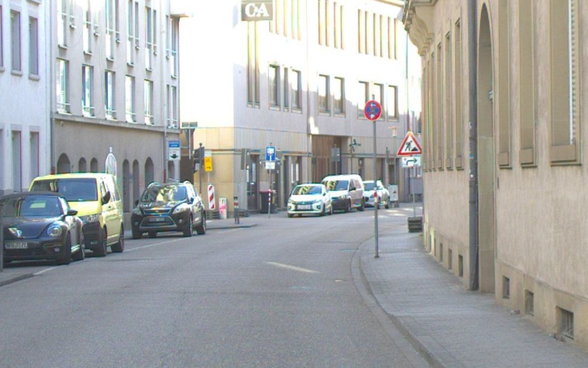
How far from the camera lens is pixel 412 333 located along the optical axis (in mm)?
21736

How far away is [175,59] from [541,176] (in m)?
53.1

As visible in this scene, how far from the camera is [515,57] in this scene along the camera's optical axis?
25.7 metres

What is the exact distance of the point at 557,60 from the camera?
20491mm

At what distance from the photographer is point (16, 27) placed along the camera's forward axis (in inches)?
2044

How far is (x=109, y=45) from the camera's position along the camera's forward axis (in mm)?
63685

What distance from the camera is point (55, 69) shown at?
185 ft

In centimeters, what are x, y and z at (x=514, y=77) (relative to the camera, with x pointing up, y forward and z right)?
(133, 2572, 277)

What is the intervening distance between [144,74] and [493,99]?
133 ft

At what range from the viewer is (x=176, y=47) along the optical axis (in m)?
75.0

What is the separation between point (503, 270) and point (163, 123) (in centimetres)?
4380

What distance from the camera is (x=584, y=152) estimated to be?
18.4m

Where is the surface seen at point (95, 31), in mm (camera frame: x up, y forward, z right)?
(4559, 61513, -6004)

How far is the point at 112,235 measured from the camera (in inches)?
1778

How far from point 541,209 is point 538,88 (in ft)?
4.30

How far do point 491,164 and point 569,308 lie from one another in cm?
974

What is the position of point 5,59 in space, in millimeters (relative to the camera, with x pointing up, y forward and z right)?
(3017, 49795, -7069)

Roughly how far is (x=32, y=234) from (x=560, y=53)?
21.5m
